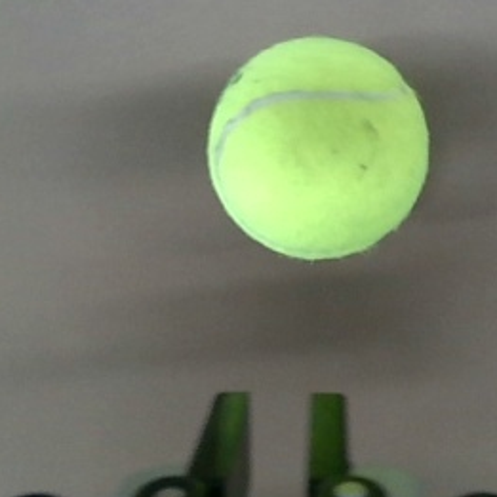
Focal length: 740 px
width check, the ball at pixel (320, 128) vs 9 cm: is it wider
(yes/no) no
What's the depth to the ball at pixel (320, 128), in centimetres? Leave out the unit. 18.8
